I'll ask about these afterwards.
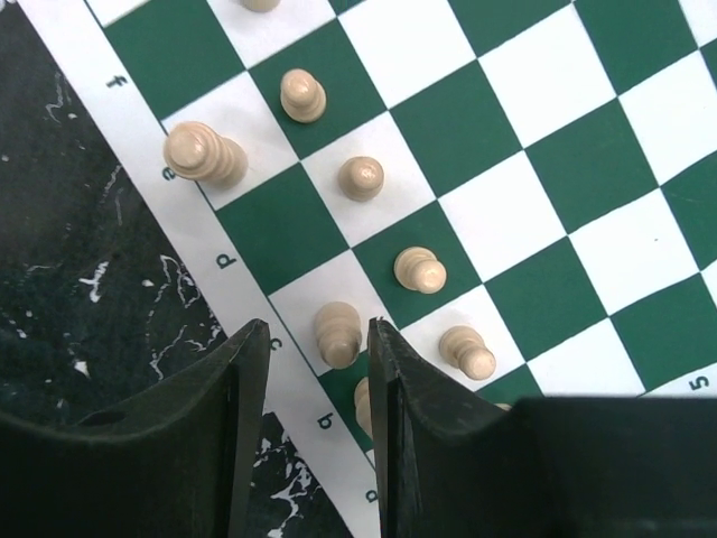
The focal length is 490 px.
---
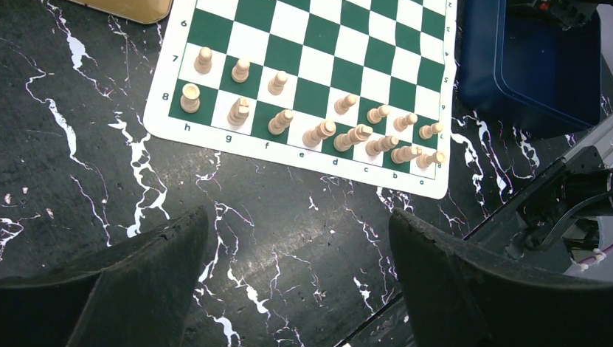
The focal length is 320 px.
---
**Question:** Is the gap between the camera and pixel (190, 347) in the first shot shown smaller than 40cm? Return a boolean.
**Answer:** True

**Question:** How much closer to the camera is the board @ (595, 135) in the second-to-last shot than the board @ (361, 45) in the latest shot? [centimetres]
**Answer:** 18.0cm.

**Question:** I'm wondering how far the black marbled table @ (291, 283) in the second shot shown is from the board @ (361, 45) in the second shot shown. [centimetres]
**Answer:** Approximately 26.8cm.

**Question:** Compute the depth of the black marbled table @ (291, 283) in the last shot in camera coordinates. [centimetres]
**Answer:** Approximately 30.0cm.

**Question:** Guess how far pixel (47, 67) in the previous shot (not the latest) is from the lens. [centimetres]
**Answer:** Approximately 16.8cm.

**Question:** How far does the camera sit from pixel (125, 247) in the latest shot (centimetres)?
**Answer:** Approximately 9.4cm.

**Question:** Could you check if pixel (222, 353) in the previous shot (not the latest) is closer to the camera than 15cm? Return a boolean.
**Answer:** True

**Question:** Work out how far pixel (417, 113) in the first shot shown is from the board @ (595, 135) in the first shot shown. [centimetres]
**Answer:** Approximately 6.7cm.

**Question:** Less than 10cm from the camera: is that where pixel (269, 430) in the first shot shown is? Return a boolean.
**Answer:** False

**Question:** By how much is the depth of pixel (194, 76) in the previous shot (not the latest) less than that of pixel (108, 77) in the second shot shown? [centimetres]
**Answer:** 9.6cm.

